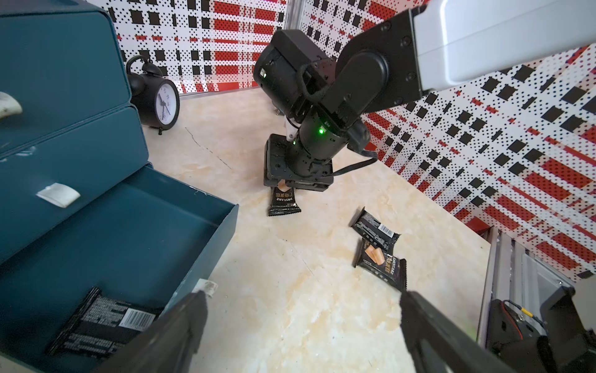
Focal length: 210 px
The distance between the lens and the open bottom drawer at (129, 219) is 11.1 in.
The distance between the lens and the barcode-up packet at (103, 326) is 7.8 in.
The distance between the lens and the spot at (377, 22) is 19.9 in.
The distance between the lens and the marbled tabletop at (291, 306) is 10.7 in.
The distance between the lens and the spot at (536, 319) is 12.9 in.
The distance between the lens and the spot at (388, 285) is 12.9 in.
